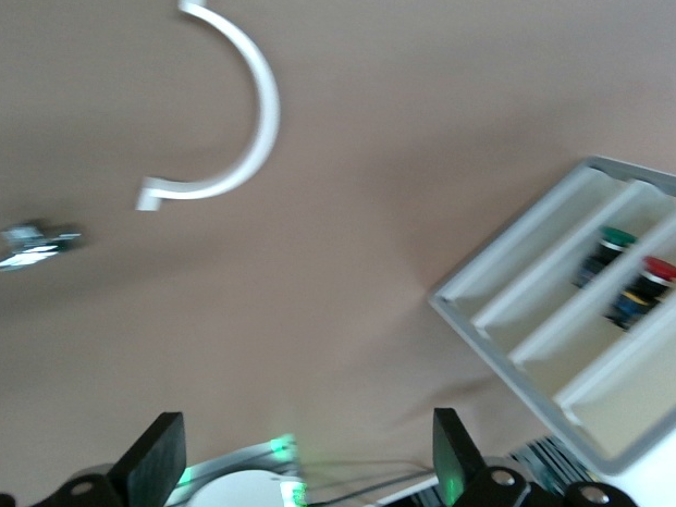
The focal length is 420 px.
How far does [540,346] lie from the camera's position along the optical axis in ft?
1.417

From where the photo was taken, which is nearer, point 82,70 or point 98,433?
point 82,70

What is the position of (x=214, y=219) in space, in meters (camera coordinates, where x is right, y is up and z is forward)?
(-0.125, 0.035, 0.430)

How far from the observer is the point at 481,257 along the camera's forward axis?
546 millimetres

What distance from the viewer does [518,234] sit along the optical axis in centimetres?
53.6

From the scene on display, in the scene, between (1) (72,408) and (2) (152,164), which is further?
(1) (72,408)

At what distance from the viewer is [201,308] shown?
47.1 cm

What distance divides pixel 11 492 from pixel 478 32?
0.744 m

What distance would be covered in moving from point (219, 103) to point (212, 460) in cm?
47.5

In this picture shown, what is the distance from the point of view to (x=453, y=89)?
44.8cm

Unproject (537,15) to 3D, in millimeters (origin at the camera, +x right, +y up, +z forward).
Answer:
(208, 248, 440)

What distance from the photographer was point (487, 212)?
0.537m

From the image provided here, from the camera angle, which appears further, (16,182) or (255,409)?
(255,409)

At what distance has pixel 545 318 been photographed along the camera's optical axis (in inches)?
20.05

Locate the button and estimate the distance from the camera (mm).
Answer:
[651,285], 425 mm

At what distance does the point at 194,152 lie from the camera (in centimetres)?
39.5

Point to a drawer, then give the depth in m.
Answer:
(564, 322), 0.428 m

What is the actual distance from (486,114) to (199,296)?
377 mm

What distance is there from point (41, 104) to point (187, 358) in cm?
29.5
